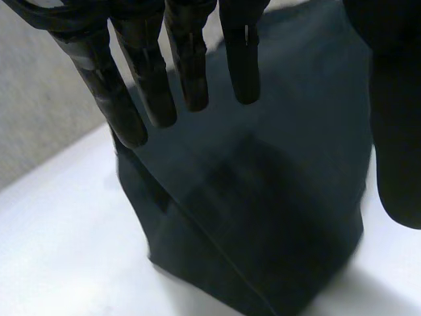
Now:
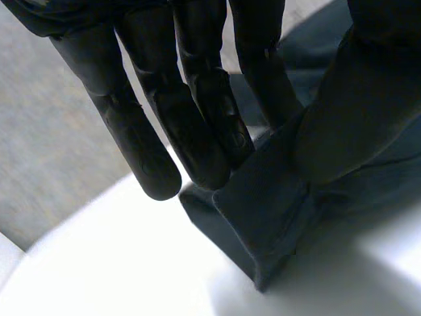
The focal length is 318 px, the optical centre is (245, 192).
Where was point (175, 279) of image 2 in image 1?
[95, 253]
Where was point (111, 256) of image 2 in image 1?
[30, 241]
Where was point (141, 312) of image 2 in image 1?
[63, 283]
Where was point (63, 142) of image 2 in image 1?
out of view
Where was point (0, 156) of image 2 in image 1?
out of view
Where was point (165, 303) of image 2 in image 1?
[86, 273]
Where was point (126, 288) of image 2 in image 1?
[47, 267]
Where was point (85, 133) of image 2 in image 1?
out of view
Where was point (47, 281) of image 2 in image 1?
out of view
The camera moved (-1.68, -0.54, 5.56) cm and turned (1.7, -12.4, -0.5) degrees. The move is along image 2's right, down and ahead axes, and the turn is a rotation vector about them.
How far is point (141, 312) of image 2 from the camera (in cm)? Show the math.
Same point in image 1: (63, 283)
Lens distortion: small
Without the rotation = (63, 283) rotated by (-1.7, 12.4, 0.5) degrees = (144, 283)
Shift in y = 283 - 312 = -29 px
Pixels from centre = 283 - 192 = 91 px
Depth = (focal length * move down - pixels from centre * move ahead) / shift = (318 * (-0.54) - 91 * 5.56) / (-29) = (-171.72 - 505.96) / (-29) = -677.68 / (-29) = 23.4 cm
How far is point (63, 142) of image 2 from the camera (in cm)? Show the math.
Same point in image 1: out of view, so can't triangulate
Depth by eye ~ 63.3 cm
